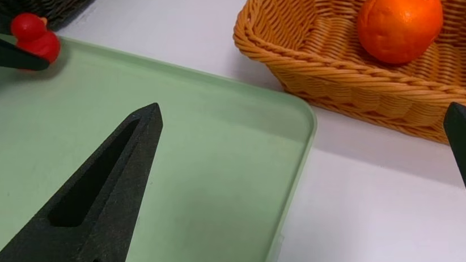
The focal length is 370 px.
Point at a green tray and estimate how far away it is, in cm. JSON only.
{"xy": [6, 127], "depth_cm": 34.2}
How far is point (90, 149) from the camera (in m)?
0.33
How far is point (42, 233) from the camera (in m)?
0.07
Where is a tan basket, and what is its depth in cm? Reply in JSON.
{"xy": [296, 35], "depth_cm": 38.0}
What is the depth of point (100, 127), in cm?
33.9
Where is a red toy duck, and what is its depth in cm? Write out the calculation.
Pixel: (38, 42)
Endpoints: (28, 51), (45, 18)
Size in the image = sqrt((45 - 28)^2 + (51 - 18)^2) = 37 px
Actual size: about 3.6 cm
Distance = focal length * actual size / size in the image = 370 * 3.6 / 37 = 36.0 cm
